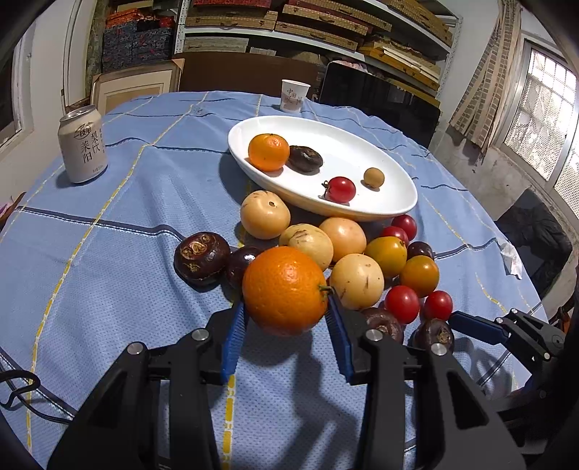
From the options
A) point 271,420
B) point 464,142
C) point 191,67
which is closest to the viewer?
point 271,420

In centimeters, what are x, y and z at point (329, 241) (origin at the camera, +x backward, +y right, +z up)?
(-15.8, 3.1, -0.2)

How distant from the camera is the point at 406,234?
199 mm

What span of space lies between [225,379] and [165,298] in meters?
0.09

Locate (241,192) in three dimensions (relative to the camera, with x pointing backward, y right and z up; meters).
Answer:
(-0.228, -0.047, 0.048)

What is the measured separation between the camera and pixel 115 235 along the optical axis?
15.3 cm

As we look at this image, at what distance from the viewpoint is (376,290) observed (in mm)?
142

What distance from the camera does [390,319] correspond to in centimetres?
13.3

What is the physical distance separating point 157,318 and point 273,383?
82mm

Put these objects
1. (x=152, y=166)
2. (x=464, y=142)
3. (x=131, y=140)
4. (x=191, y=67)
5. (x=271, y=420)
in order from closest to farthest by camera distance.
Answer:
(x=271, y=420) → (x=152, y=166) → (x=131, y=140) → (x=191, y=67) → (x=464, y=142)

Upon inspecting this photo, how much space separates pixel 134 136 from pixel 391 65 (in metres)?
1.58

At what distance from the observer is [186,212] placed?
0.18 meters

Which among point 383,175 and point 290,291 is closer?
point 290,291

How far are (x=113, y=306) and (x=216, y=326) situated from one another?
9.5 cm

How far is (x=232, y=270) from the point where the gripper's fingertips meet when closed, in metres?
0.04

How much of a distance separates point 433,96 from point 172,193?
2.01 metres

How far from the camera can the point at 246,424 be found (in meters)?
0.09

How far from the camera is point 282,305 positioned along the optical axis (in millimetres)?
92

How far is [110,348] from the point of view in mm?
93

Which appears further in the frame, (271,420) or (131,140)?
(131,140)

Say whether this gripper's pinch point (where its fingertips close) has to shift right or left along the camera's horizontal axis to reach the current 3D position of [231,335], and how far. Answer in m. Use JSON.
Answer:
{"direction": "left", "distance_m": 0.021}

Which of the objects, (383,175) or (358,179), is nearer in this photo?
(383,175)

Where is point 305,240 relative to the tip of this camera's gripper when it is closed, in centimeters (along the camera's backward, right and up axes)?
(-1.7, 1.3, 3.3)

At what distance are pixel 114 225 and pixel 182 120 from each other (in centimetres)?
29.1

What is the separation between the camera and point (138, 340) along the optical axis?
105 mm

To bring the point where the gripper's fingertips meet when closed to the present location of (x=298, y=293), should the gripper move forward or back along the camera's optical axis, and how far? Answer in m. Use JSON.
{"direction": "back", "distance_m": 0.037}

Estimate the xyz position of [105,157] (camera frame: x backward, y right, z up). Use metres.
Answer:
(-0.207, -0.238, 0.107)
